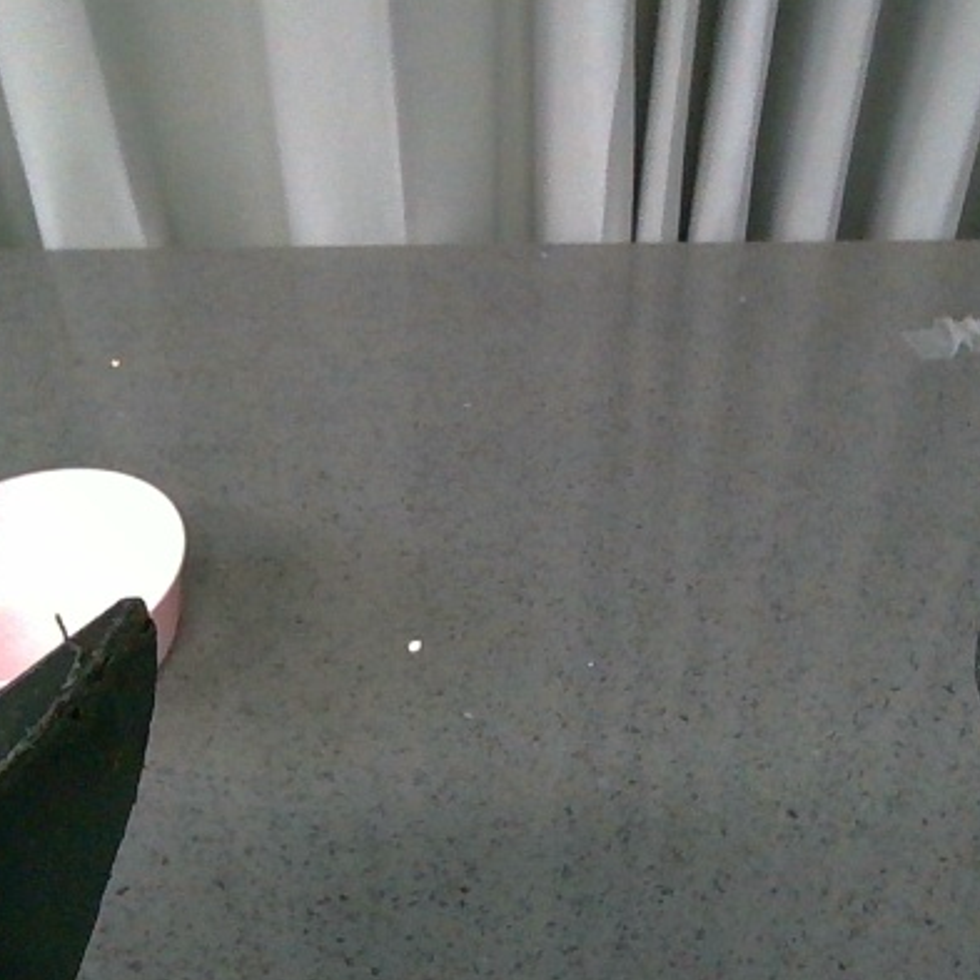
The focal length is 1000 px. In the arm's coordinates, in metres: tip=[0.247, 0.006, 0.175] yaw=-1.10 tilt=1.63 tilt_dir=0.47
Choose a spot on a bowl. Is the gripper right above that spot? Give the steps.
Bowl: pixel (3, 572)
Spot straight below the gripper: below the image
Gap right in the image ≈ -0.222 m
Gap up in the image ≈ 0.269 m
Image right, in the arm's axes = (cos(yaw), sin(yaw)) = (cos(-1.10), sin(-1.10)) = (0.454, -0.891)
Image up, in the arm's axes = (-sin(yaw), cos(yaw)) = (0.891, 0.454)
Move = gap right × image right + gap up × image up = -0.222 × (0.454, -0.891) + 0.269 × (0.891, 0.454) = (0.139, 0.320) m
New position = tip + move = (0.247, 0.006) + (0.139, 0.320) = (0.386, 0.326) m
Length of the move = √(0.139² + 0.320²) = 0.349 m
Lined up (within 0.02 m)? 0.349 ≥ 0.02, so no
